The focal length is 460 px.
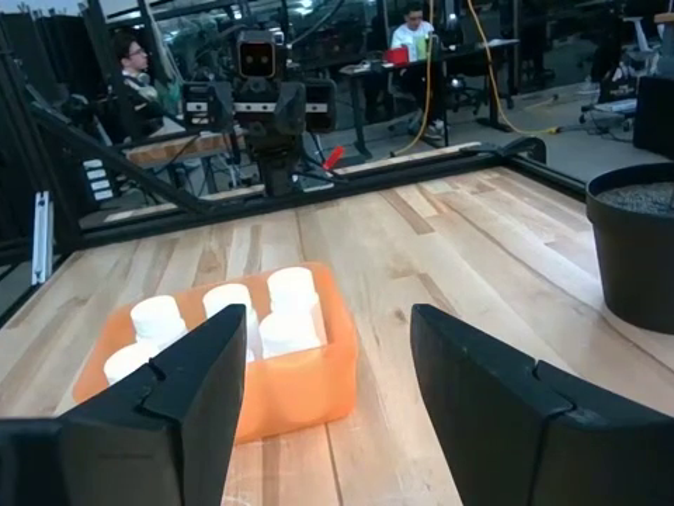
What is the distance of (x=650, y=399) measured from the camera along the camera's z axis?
0.296 m

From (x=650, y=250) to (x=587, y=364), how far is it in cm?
8.6

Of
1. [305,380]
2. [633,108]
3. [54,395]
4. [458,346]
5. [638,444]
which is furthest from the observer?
[633,108]

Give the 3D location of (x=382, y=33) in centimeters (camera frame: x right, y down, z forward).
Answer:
(35.9, -176.6, 370.3)

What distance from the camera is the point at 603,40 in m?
3.872

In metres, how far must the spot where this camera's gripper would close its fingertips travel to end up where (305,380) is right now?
0.181

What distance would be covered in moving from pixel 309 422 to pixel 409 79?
3.805 m

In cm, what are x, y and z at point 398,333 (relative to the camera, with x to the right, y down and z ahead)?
(5.1, 6.8, 39.2)

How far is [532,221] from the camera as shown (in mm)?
557

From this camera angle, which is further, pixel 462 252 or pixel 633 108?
pixel 633 108

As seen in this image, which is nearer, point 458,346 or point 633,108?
point 458,346

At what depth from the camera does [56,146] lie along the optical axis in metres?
0.685

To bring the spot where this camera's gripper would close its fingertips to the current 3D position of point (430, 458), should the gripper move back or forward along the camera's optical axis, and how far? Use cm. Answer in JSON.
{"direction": "forward", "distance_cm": 16.5}

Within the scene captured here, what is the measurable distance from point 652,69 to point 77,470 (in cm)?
378.7

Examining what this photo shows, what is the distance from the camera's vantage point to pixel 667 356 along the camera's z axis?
328 mm

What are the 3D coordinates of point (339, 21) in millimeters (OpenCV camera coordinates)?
(11, -1838, 3636)

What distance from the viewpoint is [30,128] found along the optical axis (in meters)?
0.633

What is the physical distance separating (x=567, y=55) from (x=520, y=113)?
554 mm

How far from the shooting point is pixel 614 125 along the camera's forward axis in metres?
3.499

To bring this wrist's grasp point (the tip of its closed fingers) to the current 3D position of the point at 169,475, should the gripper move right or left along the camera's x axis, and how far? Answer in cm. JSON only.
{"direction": "left", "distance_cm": 2.1}

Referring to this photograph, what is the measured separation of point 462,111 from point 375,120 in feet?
2.831

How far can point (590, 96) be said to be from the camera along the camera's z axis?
4054 millimetres

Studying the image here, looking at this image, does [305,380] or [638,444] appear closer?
[638,444]

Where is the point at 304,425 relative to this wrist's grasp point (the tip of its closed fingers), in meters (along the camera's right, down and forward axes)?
(-0.023, 0.096, 0.193)

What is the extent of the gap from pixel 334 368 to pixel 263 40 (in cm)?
40.6

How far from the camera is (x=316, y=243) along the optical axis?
59.3 centimetres

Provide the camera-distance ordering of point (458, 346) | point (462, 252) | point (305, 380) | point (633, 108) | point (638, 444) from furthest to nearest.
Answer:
1. point (633, 108)
2. point (462, 252)
3. point (305, 380)
4. point (458, 346)
5. point (638, 444)
